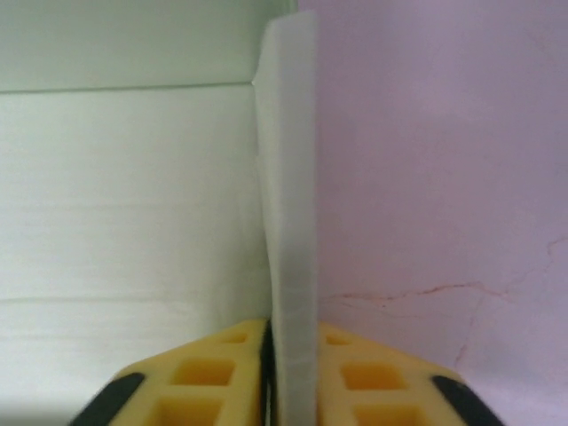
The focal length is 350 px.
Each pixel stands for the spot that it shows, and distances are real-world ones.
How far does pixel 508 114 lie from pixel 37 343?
13.7 cm

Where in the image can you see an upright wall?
(288, 177)

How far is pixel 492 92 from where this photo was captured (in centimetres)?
8.3

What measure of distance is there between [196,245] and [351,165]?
0.144 feet

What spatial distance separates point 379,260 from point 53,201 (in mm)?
84

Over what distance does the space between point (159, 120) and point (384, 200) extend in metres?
0.058

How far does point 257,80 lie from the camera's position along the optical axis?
79 millimetres

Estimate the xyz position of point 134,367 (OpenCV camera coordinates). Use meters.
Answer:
(-0.028, 0.029, 0.066)

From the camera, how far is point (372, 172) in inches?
3.41

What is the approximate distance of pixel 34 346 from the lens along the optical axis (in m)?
0.096

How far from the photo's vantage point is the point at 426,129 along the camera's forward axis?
0.084m

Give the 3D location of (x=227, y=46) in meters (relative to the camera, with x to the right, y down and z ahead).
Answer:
(-0.012, -0.038, 0.079)

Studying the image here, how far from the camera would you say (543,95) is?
0.082 metres

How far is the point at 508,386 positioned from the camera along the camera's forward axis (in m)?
0.095

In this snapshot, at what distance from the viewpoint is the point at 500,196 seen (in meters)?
0.087
